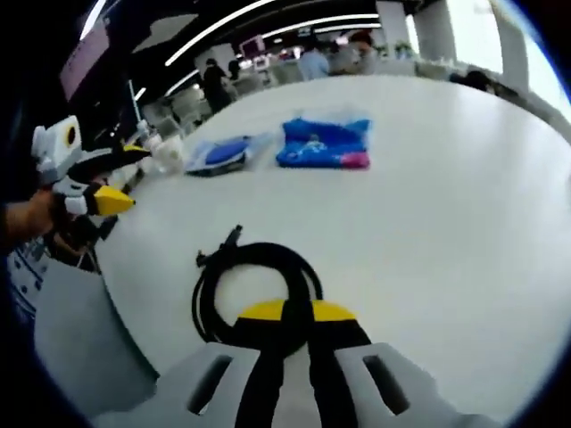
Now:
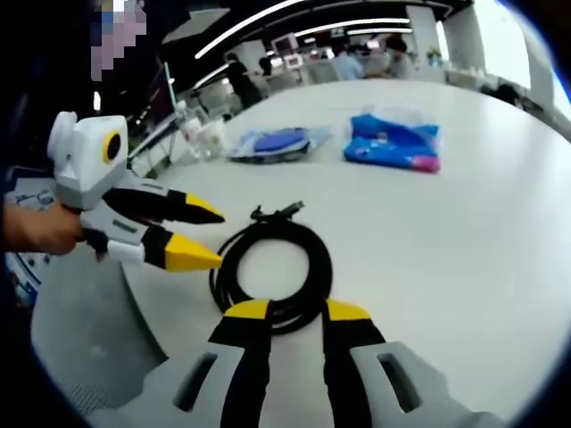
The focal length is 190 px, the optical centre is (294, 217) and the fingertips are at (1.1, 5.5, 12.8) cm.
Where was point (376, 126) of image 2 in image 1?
[307, 128]
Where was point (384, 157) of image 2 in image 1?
[314, 158]
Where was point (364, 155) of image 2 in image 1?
[295, 159]
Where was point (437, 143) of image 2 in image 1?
[367, 138]
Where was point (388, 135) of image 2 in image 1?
[319, 136]
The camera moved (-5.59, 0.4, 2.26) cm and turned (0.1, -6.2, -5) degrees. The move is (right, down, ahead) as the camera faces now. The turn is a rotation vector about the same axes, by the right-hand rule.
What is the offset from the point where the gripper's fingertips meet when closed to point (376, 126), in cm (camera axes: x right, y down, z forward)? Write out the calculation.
Match in image 1: (307, 128)
Lens distortion: too large to triangulate
Estimated depth ≈ 22.4 cm
Right of the camera ≈ 11.5 cm
Down from the camera ≈ -12.7 cm
Offset = (right, down, depth) - fingertips = (11.5, -12.7, 22.4) - (1.1, 5.5, 12.8) = (10.4, -18.2, 9.6) cm
Between the fingers? no
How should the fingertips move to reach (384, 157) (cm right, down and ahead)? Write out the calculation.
Match in image 1: (314, 158)
Lens distortion: too large to triangulate
Estimated depth ≈ 21.3 cm
Right of the camera ≈ 11.4 cm
Down from the camera ≈ -7.6 cm
Offset = (right, down, depth) - fingertips = (11.4, -7.6, 21.3) - (1.1, 5.5, 12.8) = (10.3, -13.1, 8.5) cm
Between the fingers? no
